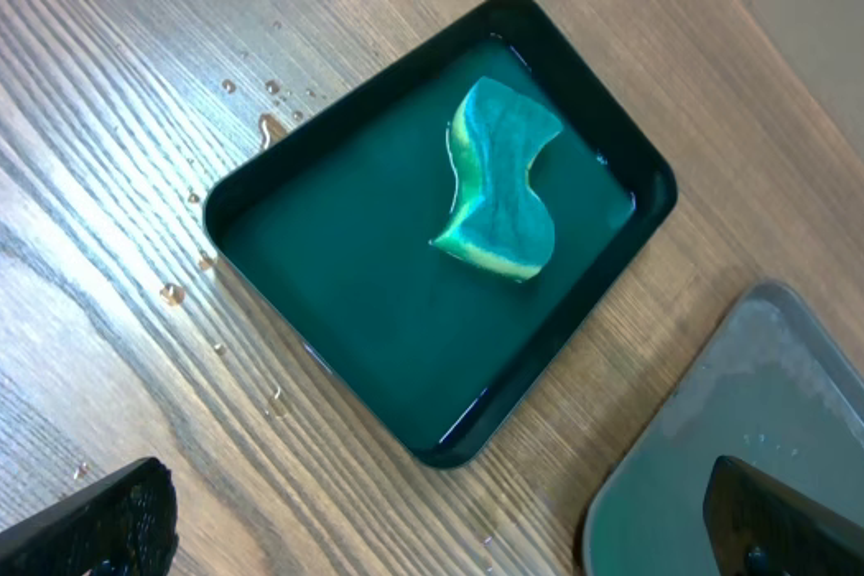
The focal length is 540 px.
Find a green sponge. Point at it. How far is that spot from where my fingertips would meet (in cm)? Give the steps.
Where the fingertips would meet: pixel (436, 487), depth ≈ 9.5 cm
Green sponge: pixel (499, 236), depth ≈ 31.6 cm
Forward = object depth - fingertip depth = 31.6 - 9.5 = 22.1 cm
Right of the fingertips ≈ 3.5 cm
Down from the fingertips ≈ -7.0 cm
Total distance = √(forward² + right² + down²) = √(22.1² + 3.5² + (-7.0)²) = 23.4 cm
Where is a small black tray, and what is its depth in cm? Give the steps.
Position in the image: (436, 336)
Opposite edges: (346, 95), (571, 333)
Span in pixels = √((571 - 346)² + (333 - 95)²) = 328 px
Real span ≈ 18.8 cm
Depth = focal length · real span / span in pixels = 540 · 18.8 / 328 = 31.0 cm
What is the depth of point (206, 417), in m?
0.27
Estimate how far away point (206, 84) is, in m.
0.30
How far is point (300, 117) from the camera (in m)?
0.32
